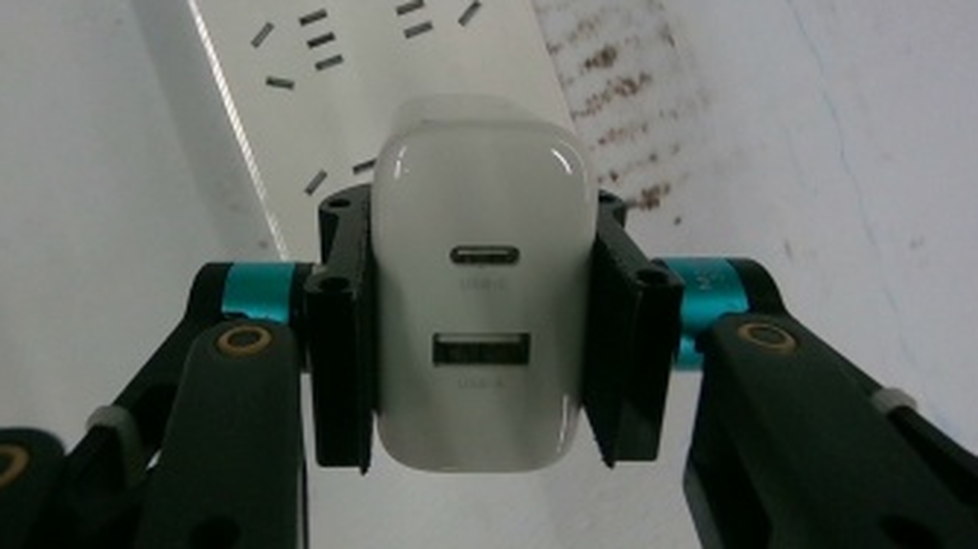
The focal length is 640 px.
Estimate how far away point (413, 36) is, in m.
0.17
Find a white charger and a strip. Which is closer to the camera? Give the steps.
White charger: at (483, 299), depth ≈ 8.9 cm
Strip: at (351, 10), depth ≈ 16.9 cm
Depths: 8.9 < 16.9
Closer to the camera: white charger
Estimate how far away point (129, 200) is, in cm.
20.3
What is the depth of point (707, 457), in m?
0.07
